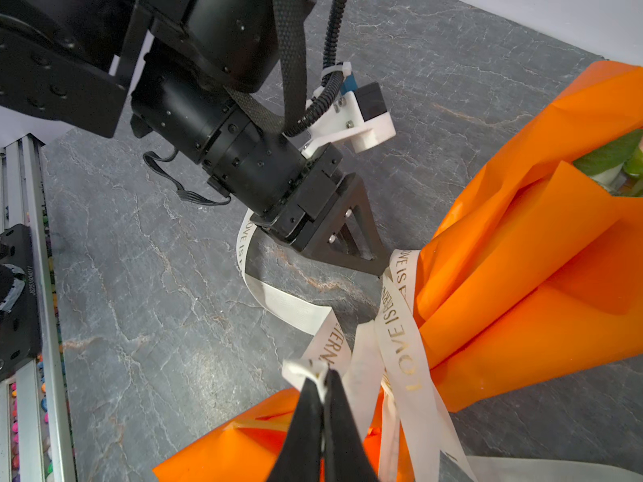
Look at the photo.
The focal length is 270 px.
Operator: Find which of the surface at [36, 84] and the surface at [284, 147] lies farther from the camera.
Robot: The surface at [284, 147]
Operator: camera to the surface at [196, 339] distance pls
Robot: 273 mm
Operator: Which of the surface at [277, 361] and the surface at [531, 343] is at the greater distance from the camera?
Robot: The surface at [277, 361]
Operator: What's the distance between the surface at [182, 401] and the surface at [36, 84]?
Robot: 242 mm
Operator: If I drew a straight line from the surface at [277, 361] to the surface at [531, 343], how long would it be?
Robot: 191 mm
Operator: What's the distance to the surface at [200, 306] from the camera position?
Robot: 287 mm
